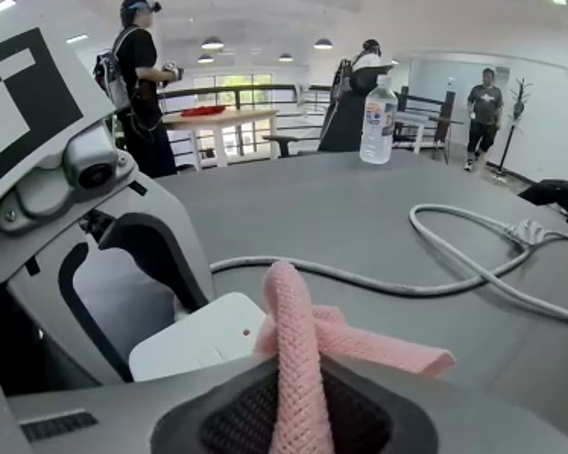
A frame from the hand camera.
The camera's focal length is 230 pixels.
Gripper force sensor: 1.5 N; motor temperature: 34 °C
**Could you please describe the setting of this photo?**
It is a bright indoor room with white walls, ceiling lights, tables and a few people in the background.

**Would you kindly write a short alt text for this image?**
A gripper's view of a pink cloth and a looping cable on a grey table, with people standing in the room beyond.

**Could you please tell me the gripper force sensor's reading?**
1.5 N

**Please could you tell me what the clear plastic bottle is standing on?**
The bottle is standing on the grey tabletop, near its far edge.

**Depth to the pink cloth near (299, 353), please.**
Its depth is about 0.083 m.

